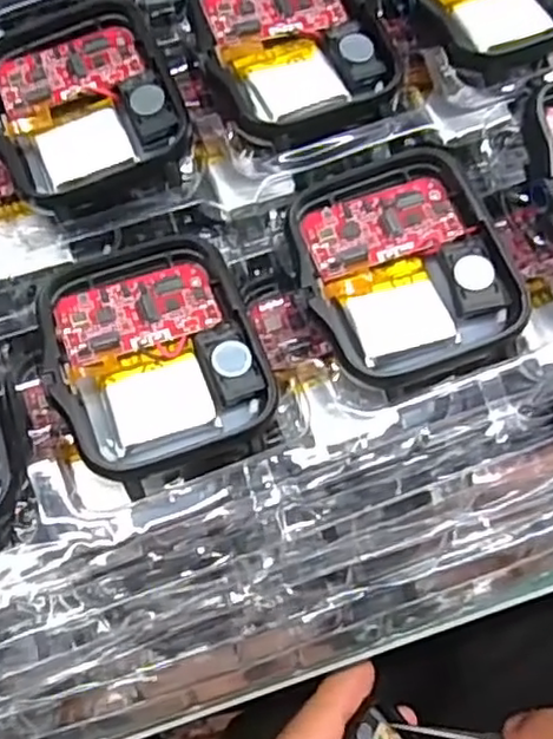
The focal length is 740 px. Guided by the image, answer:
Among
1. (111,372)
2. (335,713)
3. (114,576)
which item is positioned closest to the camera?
(111,372)

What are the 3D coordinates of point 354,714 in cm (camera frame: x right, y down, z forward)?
(2.7, 11.9, 25.6)

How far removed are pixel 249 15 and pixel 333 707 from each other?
0.21 meters

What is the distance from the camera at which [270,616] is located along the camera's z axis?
17.5 cm

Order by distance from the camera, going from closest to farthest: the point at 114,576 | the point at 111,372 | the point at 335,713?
the point at 111,372 < the point at 114,576 < the point at 335,713

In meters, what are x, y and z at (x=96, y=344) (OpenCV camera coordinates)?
(-0.034, -0.005, 0.136)

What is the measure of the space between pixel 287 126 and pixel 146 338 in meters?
0.05

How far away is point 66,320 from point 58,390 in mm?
15

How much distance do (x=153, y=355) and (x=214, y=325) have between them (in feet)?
0.04

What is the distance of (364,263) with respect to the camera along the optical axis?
0.14 m

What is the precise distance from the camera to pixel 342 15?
164 mm

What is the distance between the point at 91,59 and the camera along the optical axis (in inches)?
6.07

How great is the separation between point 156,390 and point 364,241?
5.0 centimetres

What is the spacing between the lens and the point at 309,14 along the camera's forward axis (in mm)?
162

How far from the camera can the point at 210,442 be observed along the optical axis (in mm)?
134

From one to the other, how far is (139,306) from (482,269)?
0.214 ft

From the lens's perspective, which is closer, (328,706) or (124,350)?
(124,350)

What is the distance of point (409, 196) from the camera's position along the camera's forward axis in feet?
0.49

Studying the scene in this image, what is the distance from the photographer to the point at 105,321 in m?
0.14

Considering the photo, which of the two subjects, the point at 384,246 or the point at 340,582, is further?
the point at 340,582

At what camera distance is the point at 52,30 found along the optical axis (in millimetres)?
158

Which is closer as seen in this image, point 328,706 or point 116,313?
point 116,313

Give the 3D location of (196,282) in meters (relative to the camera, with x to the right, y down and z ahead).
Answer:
(-0.016, -0.017, 0.144)
